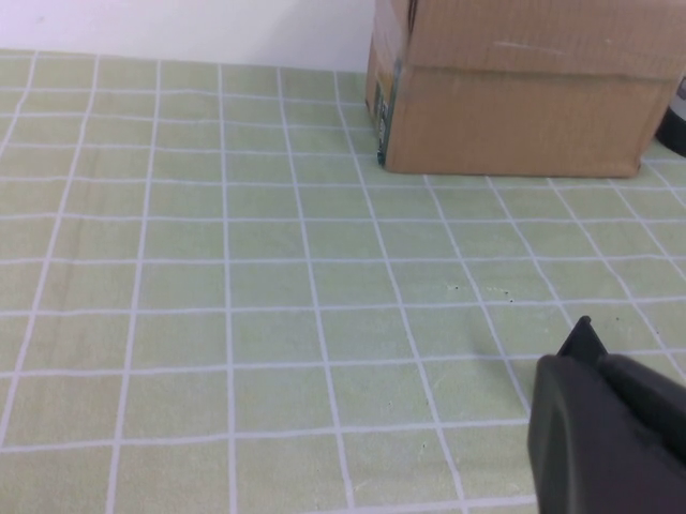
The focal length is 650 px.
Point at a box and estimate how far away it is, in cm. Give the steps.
Pixel: (551, 88)
Edge pixels: (367, 88), (675, 88)
Span in pixels = 675 − 367 = 308 px
Real span ≈ 22.1 cm
Depth = focal length × real span ÷ span in pixels = 650 × 22.1 ÷ 308 = 46.6 cm
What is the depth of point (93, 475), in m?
0.282
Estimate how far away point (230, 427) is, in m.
0.306
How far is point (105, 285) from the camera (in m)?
0.366
